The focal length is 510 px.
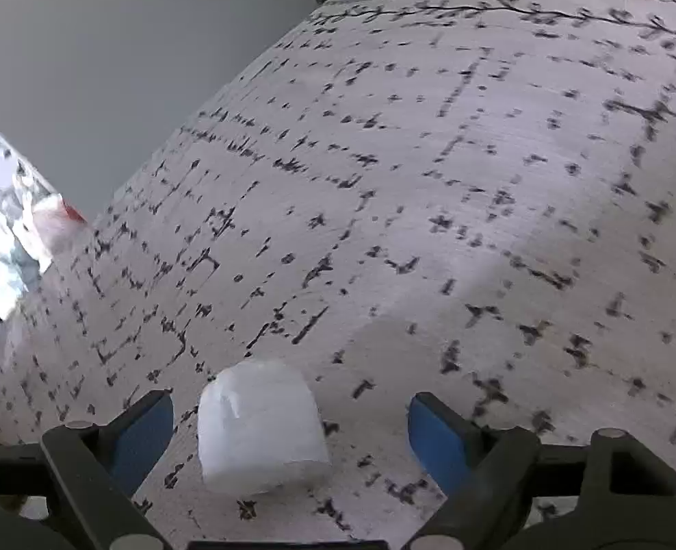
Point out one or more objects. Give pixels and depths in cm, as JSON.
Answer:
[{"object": "white soft block", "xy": [264, 433], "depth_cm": 15.3}, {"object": "bed cover", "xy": [514, 203], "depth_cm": 18.4}]

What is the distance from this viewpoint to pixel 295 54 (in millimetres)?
368

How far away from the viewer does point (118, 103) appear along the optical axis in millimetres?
1156

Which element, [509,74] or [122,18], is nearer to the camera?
[509,74]

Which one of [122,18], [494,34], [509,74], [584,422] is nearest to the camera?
[584,422]

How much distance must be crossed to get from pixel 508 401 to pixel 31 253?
1401 millimetres

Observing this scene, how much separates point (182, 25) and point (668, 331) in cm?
132.8

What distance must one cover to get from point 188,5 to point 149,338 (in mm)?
1193

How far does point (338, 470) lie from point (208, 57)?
130.8 cm

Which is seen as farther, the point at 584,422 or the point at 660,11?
the point at 660,11

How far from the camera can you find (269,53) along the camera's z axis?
0.401 m

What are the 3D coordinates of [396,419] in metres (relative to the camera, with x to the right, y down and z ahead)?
(0.019, 0.046, 0.160)

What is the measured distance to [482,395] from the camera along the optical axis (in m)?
0.150

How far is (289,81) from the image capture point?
34.1cm

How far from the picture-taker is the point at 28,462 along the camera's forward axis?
0.073 metres

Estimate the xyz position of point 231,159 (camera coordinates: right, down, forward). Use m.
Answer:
(-0.067, -0.073, 0.315)

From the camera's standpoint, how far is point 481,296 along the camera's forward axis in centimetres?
17.1

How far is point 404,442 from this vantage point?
0.153 meters
